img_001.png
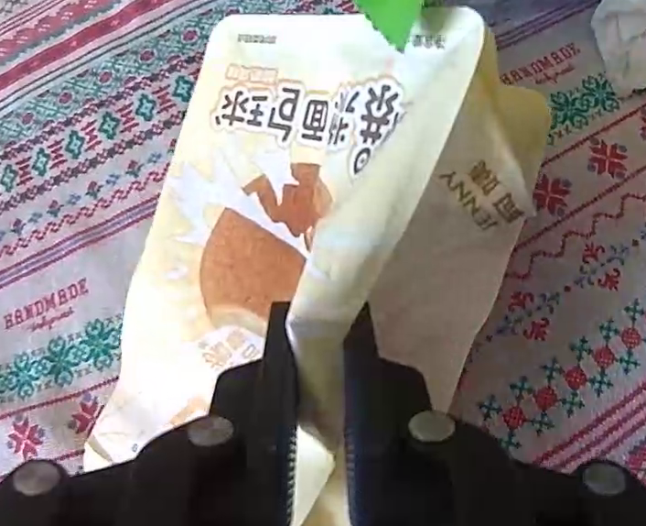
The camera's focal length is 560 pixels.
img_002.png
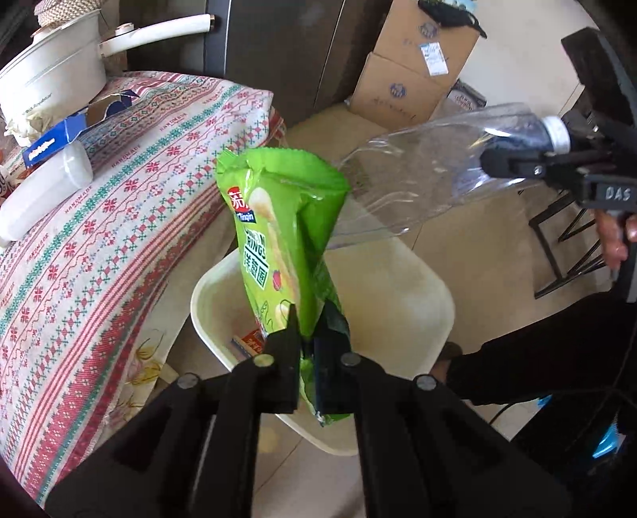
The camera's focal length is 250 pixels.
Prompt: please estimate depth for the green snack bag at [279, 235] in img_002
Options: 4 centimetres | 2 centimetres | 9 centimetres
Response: 9 centimetres

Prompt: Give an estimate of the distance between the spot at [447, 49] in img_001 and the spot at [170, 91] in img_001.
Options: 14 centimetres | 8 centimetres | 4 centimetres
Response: 14 centimetres

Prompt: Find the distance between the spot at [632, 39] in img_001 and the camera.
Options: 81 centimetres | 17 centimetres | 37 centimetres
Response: 17 centimetres

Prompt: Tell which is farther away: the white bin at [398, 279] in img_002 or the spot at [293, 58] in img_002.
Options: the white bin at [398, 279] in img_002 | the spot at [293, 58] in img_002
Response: the spot at [293, 58] in img_002

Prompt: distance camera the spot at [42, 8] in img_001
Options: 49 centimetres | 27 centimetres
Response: 27 centimetres

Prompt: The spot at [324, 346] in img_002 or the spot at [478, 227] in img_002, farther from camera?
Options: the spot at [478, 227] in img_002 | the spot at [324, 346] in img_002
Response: the spot at [478, 227] in img_002

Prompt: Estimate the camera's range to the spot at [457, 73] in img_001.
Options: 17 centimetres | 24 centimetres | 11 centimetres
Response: 11 centimetres

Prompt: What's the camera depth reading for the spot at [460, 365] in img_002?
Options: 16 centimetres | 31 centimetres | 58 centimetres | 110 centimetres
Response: 31 centimetres

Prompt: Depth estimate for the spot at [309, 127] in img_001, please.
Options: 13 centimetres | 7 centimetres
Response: 13 centimetres

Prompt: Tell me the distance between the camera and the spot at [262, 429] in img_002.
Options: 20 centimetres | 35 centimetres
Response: 35 centimetres

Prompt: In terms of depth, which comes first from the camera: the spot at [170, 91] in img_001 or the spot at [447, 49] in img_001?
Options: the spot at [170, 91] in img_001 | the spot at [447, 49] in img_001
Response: the spot at [447, 49] in img_001

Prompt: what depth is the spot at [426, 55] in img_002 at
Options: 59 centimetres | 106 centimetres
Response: 59 centimetres

